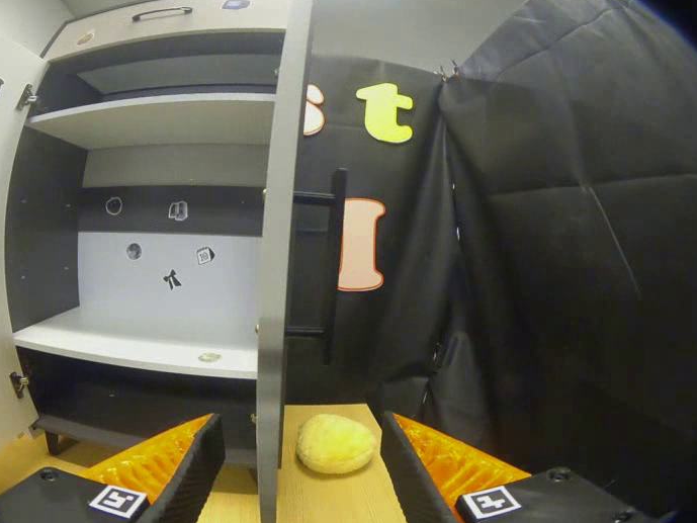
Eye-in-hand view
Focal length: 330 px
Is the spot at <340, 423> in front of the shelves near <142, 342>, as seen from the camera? no
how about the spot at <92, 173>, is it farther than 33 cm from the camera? yes
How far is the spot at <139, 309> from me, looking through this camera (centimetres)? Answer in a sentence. It's about 55.9 cm away.
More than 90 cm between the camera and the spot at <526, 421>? no
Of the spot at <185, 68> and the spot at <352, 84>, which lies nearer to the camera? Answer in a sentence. The spot at <185, 68> is nearer.
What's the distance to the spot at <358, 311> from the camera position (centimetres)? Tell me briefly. Approximately 92.1 cm.
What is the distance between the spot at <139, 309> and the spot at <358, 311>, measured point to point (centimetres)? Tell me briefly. ~58.6 cm
